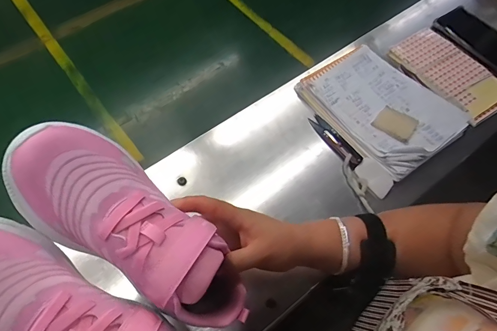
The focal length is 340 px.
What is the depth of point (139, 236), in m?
0.241
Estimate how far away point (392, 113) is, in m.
0.506
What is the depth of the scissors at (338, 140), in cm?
49.9
